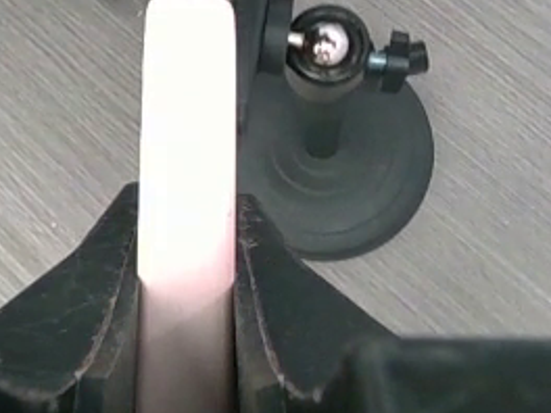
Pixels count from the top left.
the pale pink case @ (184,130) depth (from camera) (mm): 102
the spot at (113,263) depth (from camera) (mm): 102
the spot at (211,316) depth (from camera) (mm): 102
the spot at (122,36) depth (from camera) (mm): 438
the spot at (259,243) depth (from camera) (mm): 112
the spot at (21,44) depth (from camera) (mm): 438
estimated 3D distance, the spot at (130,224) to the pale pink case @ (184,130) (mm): 22
